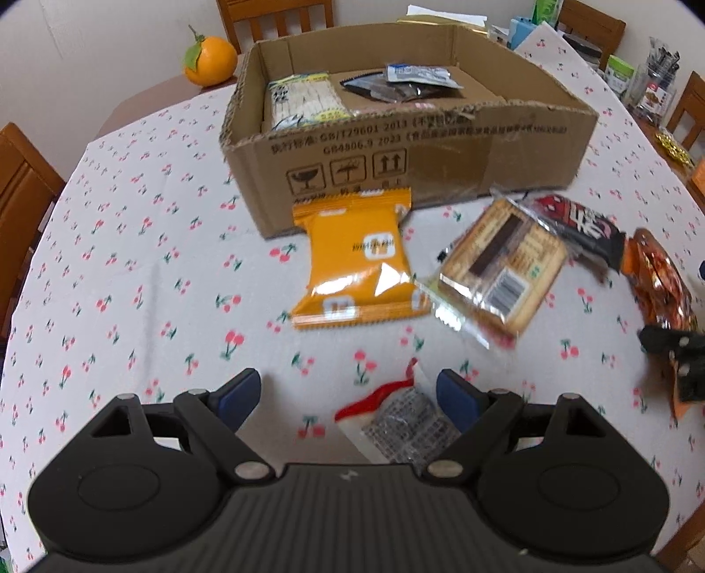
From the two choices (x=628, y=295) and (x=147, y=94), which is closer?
(x=628, y=295)

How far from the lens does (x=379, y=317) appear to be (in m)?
0.170

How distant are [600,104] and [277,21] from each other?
1.021 m

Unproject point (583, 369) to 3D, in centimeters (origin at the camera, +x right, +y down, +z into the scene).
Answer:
(13.6, 4.3, 15.1)

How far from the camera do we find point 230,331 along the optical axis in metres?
0.181

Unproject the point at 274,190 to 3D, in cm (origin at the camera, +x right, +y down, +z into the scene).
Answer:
(-4.2, -5.9, 17.5)

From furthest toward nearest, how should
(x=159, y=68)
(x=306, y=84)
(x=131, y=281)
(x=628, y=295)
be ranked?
(x=159, y=68) > (x=306, y=84) > (x=131, y=281) > (x=628, y=295)

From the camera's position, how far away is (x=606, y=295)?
6.80 inches

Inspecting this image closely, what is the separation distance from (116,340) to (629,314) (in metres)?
0.354

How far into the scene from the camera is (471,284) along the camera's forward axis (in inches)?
6.30

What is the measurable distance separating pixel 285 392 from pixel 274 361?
0.72 inches

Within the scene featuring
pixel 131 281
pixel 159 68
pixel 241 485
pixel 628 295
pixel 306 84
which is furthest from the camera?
pixel 159 68

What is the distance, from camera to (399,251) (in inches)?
6.53

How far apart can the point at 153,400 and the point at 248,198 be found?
13.2 centimetres

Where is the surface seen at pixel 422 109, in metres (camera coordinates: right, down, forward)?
(0.039, -0.097, 0.149)

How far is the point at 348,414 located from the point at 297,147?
136 mm

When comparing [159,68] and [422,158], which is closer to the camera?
[422,158]

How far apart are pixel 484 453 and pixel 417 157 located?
0.159 m

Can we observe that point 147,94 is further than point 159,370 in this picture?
Yes

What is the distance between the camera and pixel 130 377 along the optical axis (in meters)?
0.169

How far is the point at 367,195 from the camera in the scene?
191mm

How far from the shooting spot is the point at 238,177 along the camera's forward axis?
162 mm

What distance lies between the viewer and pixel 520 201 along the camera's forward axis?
0.195m
